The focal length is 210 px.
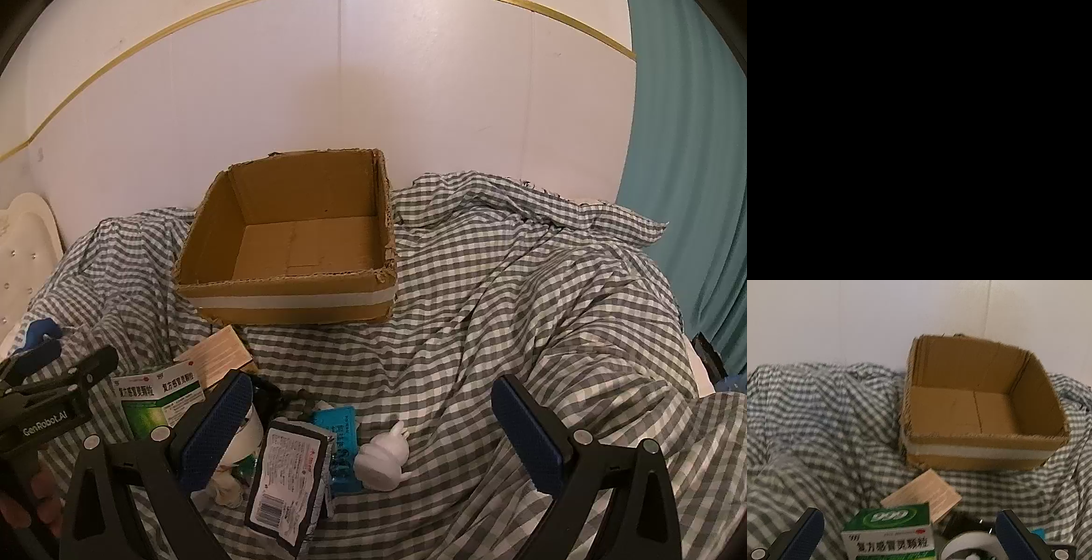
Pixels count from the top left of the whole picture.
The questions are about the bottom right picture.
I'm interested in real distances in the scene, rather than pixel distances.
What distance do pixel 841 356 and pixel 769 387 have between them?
0.648 feet

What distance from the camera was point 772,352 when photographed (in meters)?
0.45

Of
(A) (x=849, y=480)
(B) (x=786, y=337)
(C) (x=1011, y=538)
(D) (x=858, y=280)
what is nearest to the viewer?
(C) (x=1011, y=538)

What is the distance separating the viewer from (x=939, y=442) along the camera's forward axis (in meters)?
0.26

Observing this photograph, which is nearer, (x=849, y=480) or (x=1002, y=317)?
(x=849, y=480)

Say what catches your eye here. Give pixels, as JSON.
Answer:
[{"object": "green medicine box", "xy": [892, 549]}]

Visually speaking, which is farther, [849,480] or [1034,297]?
[1034,297]

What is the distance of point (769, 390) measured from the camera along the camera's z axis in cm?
39.8

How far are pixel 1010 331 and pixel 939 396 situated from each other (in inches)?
10.44

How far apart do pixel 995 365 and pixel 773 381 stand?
507mm

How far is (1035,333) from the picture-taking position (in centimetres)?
44.8

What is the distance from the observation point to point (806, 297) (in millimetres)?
374

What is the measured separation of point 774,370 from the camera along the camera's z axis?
43.7cm

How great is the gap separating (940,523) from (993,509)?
92 mm

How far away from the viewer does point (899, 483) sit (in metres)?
0.30

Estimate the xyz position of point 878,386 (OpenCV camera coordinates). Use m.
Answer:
(-0.085, -0.070, 0.420)

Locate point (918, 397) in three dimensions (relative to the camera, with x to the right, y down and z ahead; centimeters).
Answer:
(-0.2, -4.8, 43.6)

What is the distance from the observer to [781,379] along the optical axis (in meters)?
0.42
